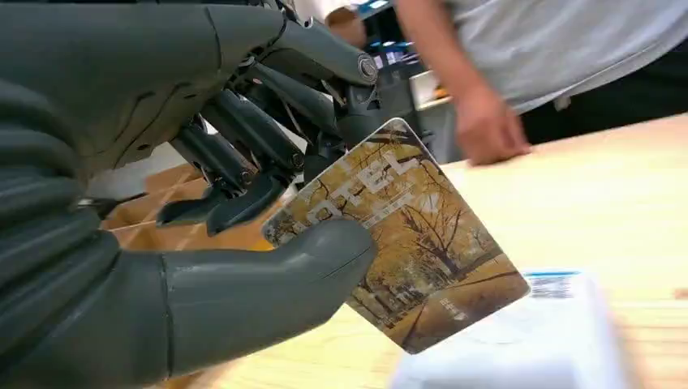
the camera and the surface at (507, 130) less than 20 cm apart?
No
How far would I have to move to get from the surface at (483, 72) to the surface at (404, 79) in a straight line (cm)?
103.9
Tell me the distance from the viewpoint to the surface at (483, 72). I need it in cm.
50.9
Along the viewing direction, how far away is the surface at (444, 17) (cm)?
50.6
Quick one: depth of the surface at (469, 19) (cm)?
49.0
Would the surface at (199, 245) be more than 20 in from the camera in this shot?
No
